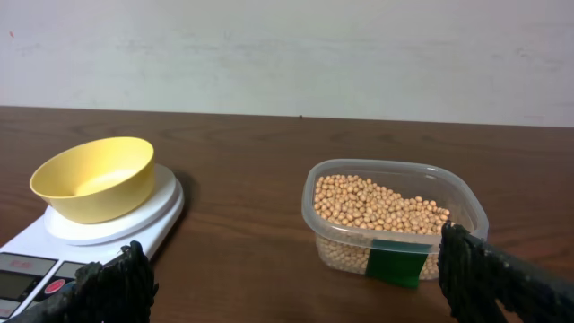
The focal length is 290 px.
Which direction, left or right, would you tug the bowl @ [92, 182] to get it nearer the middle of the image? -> Right
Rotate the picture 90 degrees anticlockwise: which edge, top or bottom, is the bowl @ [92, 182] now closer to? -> Bottom
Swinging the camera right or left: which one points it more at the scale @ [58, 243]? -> Left
